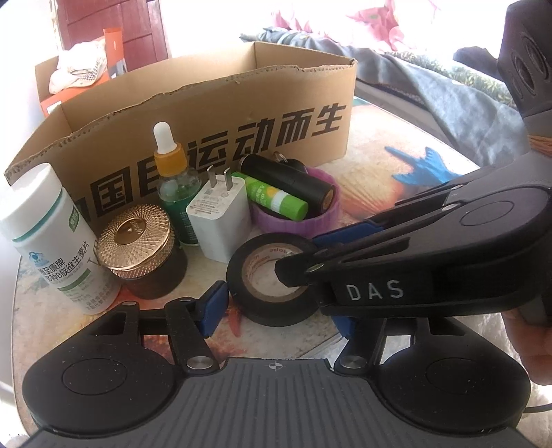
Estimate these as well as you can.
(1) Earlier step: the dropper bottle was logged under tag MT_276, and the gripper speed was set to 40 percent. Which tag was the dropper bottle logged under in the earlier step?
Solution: Tag MT_276
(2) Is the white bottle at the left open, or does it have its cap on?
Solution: The white bottle has its cap on.
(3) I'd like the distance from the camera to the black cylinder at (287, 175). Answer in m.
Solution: 0.18
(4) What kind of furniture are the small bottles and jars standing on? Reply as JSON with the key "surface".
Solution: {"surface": "table"}
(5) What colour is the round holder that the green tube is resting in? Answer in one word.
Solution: Purple
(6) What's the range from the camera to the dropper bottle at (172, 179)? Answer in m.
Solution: 0.16
